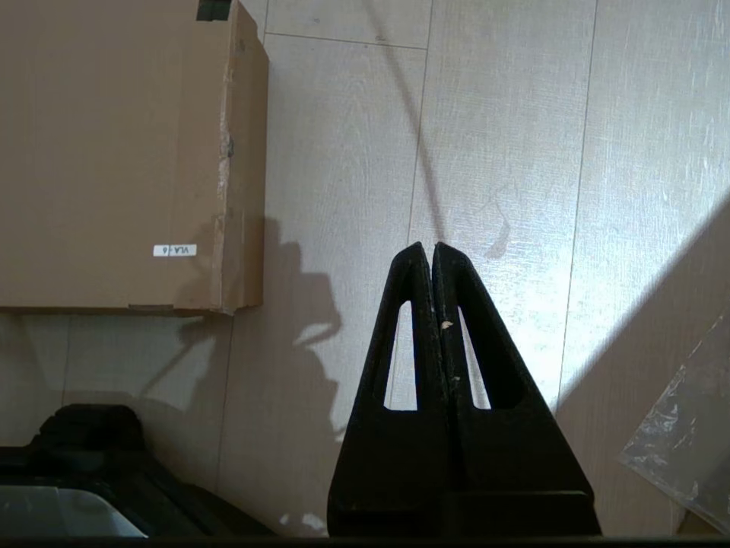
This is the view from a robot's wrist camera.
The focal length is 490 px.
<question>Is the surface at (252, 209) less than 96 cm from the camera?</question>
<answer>Yes</answer>
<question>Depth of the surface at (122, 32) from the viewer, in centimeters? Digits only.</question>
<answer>48.3</answer>
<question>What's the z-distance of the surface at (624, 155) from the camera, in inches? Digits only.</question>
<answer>22.5</answer>
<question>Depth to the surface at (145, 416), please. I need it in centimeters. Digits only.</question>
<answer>61.4</answer>
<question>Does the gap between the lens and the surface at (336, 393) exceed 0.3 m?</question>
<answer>Yes</answer>
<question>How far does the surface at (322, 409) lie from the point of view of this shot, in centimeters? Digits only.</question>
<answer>60.0</answer>
